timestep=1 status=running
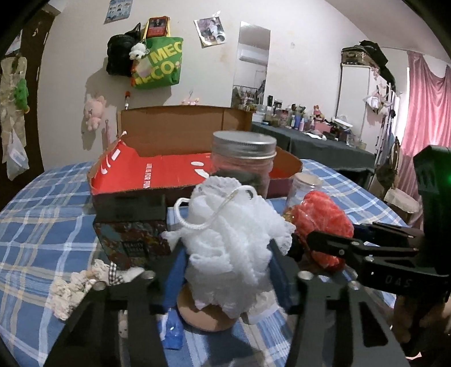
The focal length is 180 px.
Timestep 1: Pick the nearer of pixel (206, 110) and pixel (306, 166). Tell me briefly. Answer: Pixel (206, 110) is the nearer one.
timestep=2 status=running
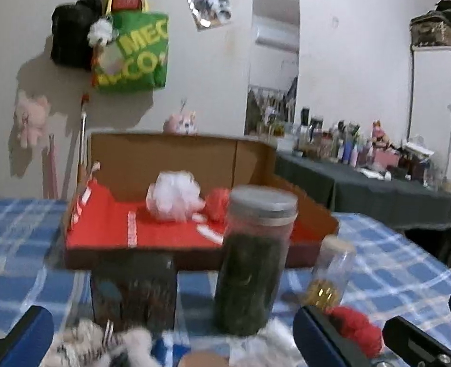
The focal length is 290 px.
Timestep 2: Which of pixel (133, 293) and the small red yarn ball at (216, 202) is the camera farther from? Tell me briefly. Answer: The small red yarn ball at (216, 202), by depth.
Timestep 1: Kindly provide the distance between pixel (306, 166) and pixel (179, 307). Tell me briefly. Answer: They're about 527 millimetres apart.
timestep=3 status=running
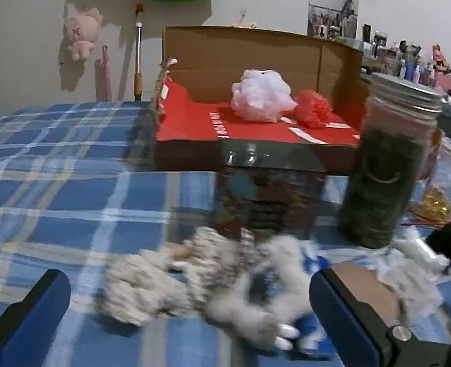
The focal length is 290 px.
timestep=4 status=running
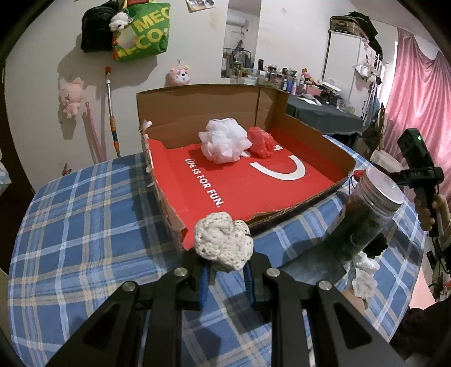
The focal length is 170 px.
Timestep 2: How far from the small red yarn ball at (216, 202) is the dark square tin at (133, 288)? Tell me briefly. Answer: approx 300 millimetres
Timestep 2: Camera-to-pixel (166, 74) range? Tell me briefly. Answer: The depth is 1356 millimetres.
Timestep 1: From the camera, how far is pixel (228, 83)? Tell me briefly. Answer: Pixel (228, 83) sits about 1251 millimetres away.
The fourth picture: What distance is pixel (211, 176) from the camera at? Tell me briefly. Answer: I'd estimate 295 millimetres.
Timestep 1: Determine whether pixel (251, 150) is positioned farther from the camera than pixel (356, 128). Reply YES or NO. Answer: NO.
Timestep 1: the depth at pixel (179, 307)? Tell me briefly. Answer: Somewhere near 106 millimetres.
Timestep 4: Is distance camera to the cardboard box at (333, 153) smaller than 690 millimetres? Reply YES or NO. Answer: YES.
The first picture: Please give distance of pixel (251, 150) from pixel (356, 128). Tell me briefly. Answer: It's about 1979 millimetres.
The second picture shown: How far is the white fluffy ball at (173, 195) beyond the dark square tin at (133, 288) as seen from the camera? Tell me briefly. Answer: Roughly 258 millimetres.
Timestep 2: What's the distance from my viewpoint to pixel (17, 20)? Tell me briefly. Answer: Estimated at 1044 millimetres.
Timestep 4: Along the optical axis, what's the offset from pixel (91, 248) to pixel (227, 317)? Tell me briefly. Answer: Roughly -30 millimetres.
